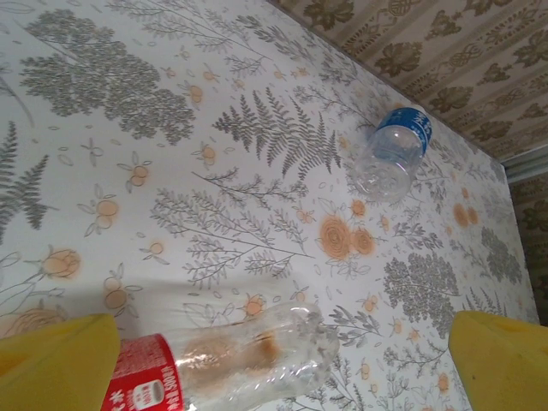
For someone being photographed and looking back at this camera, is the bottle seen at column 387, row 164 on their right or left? left
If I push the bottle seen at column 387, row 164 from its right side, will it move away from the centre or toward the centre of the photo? toward the centre
